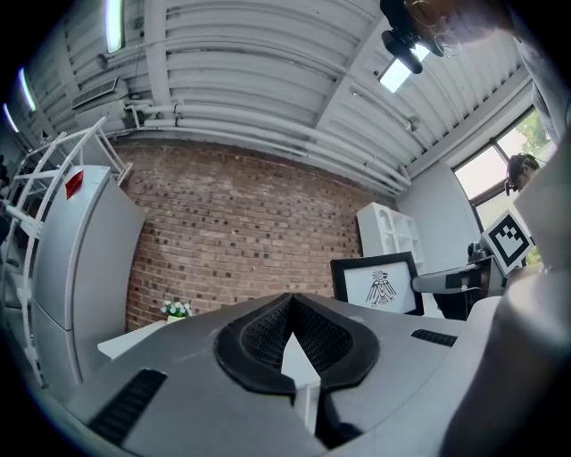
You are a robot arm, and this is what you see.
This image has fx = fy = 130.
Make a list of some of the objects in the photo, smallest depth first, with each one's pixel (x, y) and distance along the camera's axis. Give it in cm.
black framed picture: [380, 282]; 16.8 cm
white shelf unit: [384, 230]; 119.1 cm

